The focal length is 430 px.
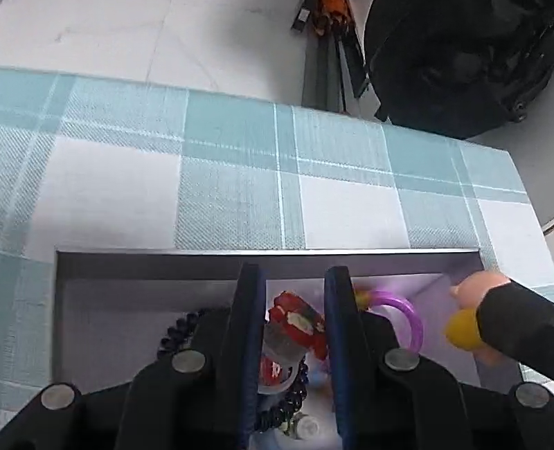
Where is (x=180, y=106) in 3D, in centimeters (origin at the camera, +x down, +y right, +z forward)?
(-7.1, -5.9, 24.8)

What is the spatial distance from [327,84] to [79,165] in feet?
2.58

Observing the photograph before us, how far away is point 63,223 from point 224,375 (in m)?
0.15

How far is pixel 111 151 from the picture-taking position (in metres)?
0.22

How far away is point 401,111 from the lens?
1.663 ft

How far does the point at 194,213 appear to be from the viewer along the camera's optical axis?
217mm

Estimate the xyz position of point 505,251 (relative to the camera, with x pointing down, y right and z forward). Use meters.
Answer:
(0.023, 0.163, 0.276)

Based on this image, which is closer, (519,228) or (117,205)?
(117,205)

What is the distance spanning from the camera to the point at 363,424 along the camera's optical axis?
69 mm

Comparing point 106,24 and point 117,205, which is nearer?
point 117,205

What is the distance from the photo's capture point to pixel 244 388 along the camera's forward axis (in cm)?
7.5

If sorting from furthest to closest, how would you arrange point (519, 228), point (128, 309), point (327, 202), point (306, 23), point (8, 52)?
point (306, 23)
point (8, 52)
point (519, 228)
point (327, 202)
point (128, 309)

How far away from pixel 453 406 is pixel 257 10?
44.56 inches

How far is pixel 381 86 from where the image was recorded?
52.7 centimetres

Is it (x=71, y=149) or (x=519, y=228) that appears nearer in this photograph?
(x=71, y=149)

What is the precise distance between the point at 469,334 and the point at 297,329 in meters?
0.05

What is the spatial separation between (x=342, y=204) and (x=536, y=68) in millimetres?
305

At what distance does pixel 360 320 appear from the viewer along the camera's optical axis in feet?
0.31

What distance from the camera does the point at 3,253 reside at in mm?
169

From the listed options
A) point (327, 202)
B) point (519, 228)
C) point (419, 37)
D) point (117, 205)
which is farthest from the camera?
point (419, 37)

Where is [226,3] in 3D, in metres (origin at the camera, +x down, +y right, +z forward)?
(-0.572, -0.137, 0.997)

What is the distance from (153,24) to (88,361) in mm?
903

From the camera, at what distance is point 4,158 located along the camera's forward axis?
190mm
